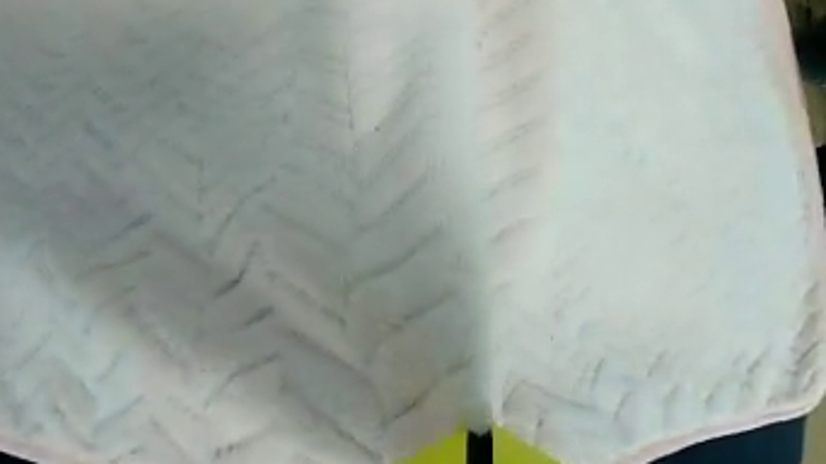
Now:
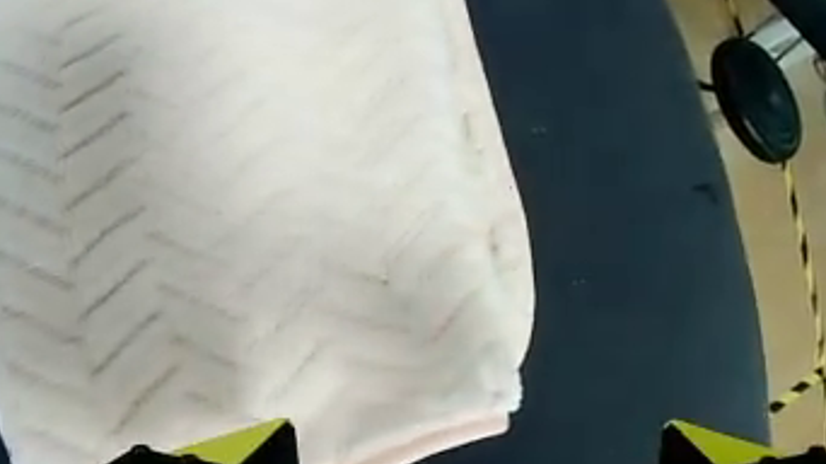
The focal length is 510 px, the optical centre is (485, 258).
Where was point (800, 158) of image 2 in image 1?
out of view
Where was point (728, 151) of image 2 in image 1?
hidden
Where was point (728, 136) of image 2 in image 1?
hidden
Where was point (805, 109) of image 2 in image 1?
out of view
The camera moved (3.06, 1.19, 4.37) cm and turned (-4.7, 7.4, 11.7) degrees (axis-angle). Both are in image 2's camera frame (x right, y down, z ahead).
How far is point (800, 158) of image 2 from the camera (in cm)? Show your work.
Same point in image 1: out of view, so can't triangulate
Estimated depth ≈ 162.1 cm
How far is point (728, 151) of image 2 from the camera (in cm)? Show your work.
Same point in image 1: hidden, so can't triangulate
Estimated depth ≈ 141.2 cm
